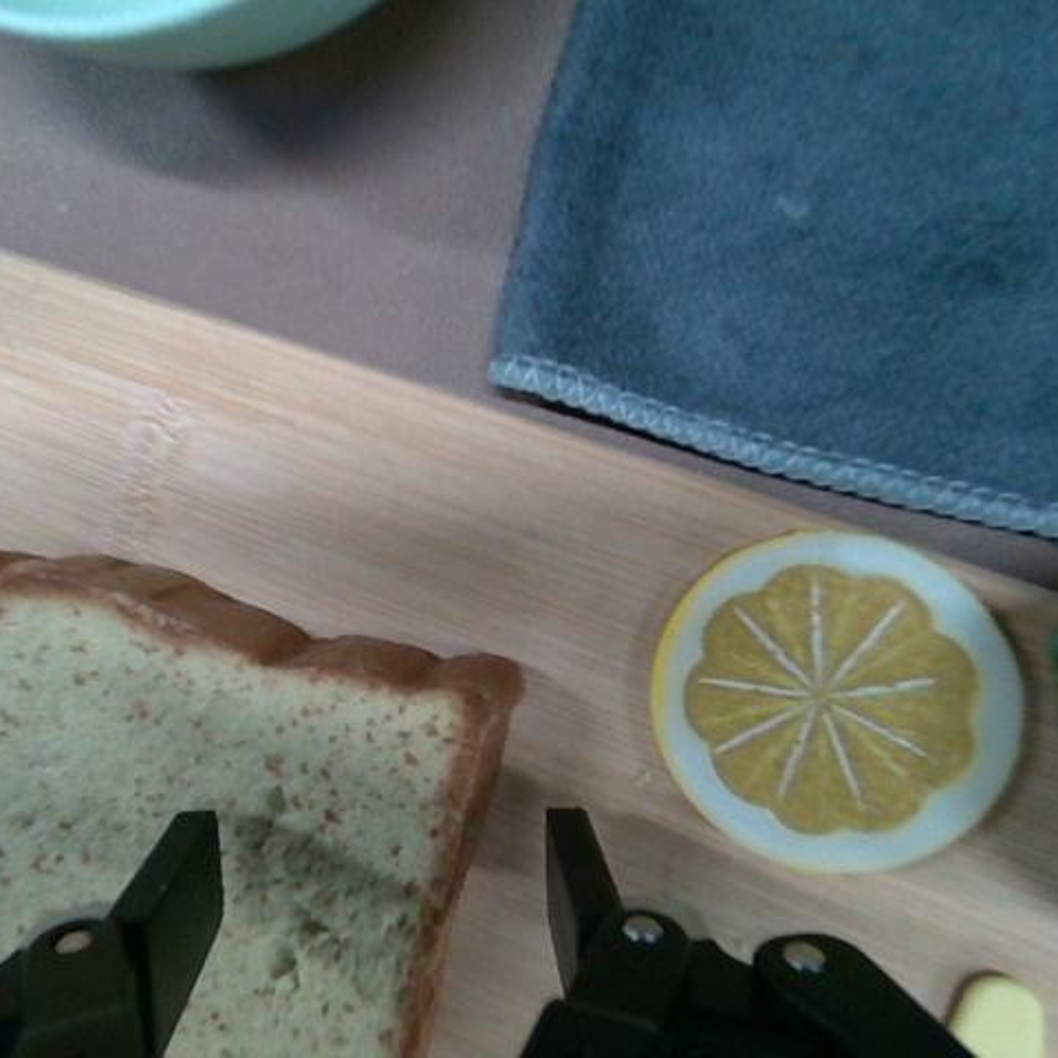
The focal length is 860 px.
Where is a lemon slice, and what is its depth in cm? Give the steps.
Position in the image: (838, 684)
Edges: (708, 574), (965, 831)
Size in the image = √((965 − 708)² + (831 − 574)²) = 363 px
Actual size ≈ 5.9 cm
Depth = focal length × actual size ÷ size in the image = 860 × 5.9 ÷ 363 = 14.0 cm
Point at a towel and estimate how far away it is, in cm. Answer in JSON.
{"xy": [827, 243], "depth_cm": 14.6}
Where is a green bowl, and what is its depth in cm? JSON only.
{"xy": [173, 34], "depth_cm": 12.4}
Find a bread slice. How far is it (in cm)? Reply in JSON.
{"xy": [25, 715], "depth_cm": 17.0}
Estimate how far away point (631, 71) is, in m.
0.149
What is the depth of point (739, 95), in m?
0.147
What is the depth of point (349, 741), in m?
0.152
